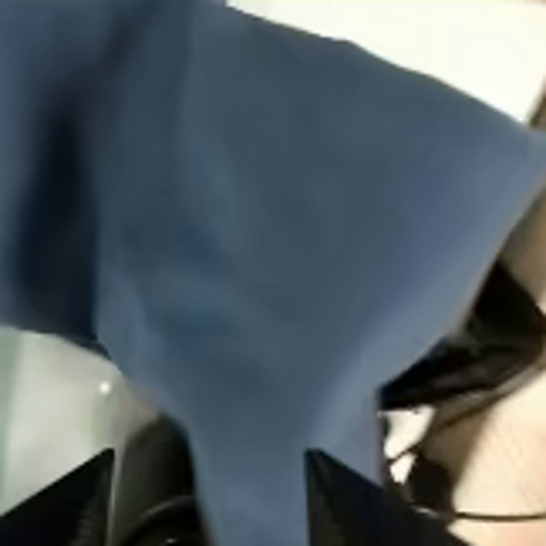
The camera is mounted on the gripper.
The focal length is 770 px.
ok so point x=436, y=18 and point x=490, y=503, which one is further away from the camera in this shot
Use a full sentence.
Of point x=436, y=18 and point x=490, y=503, the camera is farther from point x=490, y=503.

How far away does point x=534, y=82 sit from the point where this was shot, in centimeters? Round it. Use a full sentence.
The picture puts point x=534, y=82 at a depth of 39 cm.

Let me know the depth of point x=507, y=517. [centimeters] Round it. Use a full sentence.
From the lens, point x=507, y=517 is about 48 cm away.

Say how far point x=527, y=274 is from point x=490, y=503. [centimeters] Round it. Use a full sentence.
From point x=527, y=274 to point x=490, y=503 it is 15 cm.

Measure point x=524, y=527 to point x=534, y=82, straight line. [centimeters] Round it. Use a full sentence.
The straight-line distance between point x=524, y=527 and point x=534, y=82 is 27 cm.

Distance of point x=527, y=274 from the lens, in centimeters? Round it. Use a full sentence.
The z-distance from the camera to point x=527, y=274 is 43 cm.

